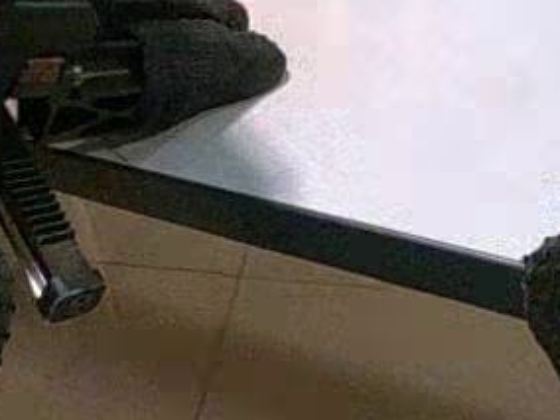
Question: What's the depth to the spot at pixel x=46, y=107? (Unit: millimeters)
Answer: 190

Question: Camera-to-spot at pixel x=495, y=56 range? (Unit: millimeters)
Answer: 228

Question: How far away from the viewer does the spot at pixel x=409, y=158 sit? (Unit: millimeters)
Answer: 208

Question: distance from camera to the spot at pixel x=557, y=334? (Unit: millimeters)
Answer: 98

